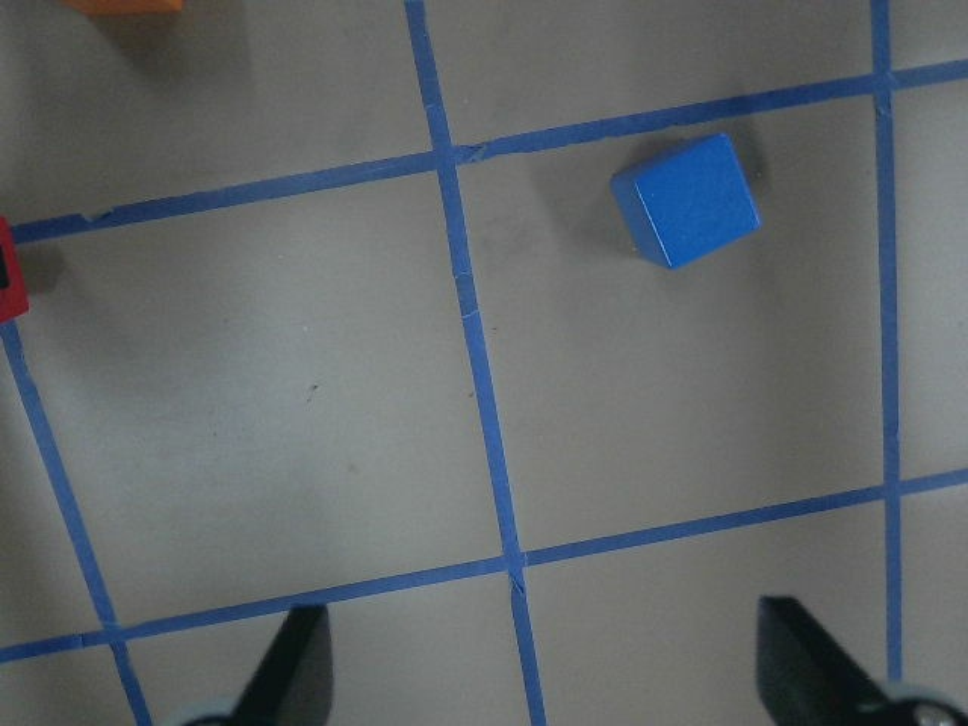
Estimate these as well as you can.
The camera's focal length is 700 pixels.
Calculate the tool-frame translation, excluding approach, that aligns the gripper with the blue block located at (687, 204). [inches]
Right by 3.2 inches, up by 4.4 inches
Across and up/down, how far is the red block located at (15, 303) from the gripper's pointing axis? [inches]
Left by 10.1 inches, up by 2.6 inches
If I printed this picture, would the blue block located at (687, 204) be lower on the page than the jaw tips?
No
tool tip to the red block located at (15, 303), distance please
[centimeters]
Around 33.8 centimeters
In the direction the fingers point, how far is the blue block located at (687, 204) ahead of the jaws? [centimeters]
Around 18.6 centimeters
